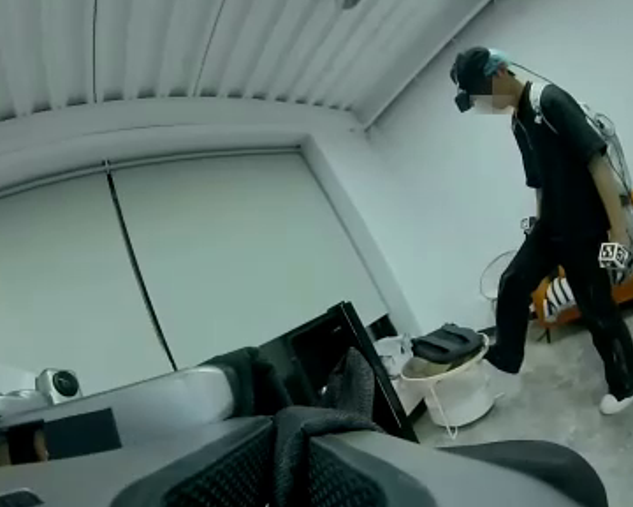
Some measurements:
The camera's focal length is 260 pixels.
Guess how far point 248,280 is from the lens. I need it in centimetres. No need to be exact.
171cm
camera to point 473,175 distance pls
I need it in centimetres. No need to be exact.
249cm
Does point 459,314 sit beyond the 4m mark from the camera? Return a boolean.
false
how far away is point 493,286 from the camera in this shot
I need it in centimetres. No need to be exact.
240cm
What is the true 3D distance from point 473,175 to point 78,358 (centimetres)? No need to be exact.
344cm
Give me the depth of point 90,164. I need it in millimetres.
1417mm
